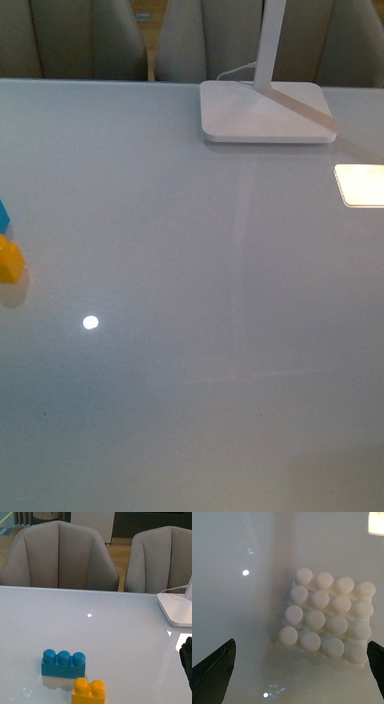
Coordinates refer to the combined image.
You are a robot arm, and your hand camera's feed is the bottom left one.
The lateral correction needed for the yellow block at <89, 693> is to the right.
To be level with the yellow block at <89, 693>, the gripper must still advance 20.5 cm.
